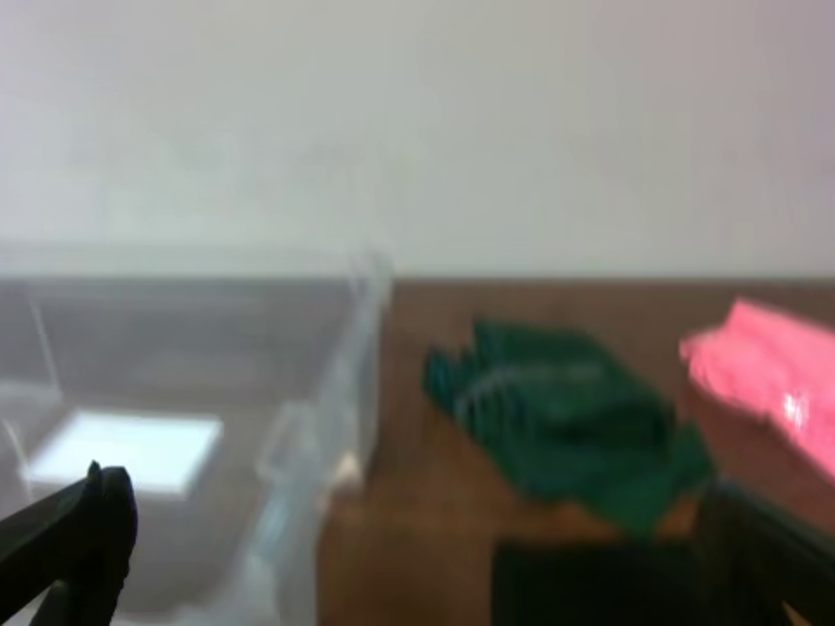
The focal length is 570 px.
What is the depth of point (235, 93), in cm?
55.5
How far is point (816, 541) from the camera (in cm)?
7.0
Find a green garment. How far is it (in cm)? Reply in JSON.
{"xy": [576, 428], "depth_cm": 36.4}
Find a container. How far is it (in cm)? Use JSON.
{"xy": [220, 339], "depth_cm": 42.0}
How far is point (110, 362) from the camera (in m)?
0.447
